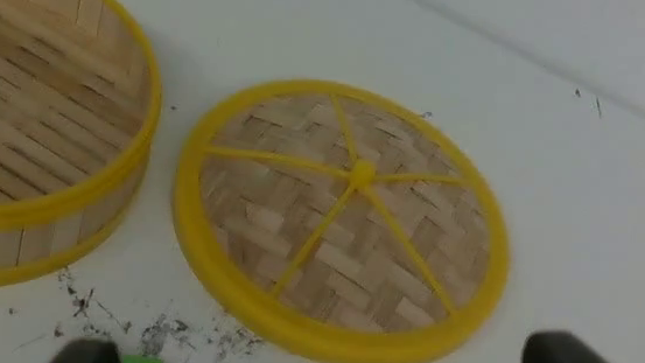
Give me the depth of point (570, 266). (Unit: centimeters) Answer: It's 70.9 cm away.
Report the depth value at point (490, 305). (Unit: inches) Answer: It's 25.3 in away.
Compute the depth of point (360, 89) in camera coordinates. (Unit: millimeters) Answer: I'd estimate 741 mm.
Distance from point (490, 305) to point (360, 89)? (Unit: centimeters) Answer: I get 18.5 cm.
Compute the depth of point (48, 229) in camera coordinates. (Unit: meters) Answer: The camera is 0.560 m from point (48, 229).
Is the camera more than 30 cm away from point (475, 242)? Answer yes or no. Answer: yes
